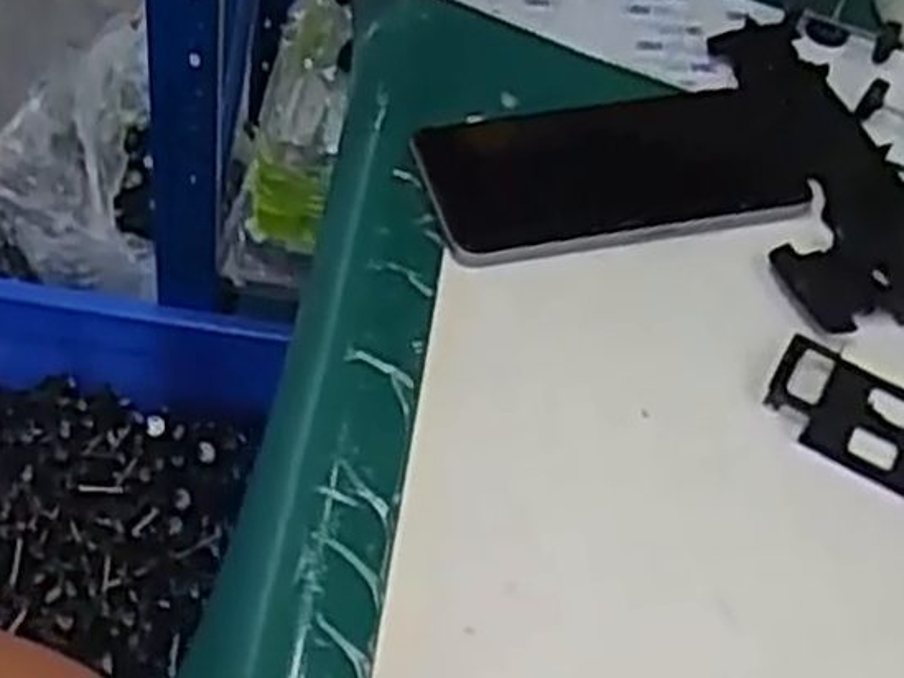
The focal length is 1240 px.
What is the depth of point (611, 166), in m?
0.53
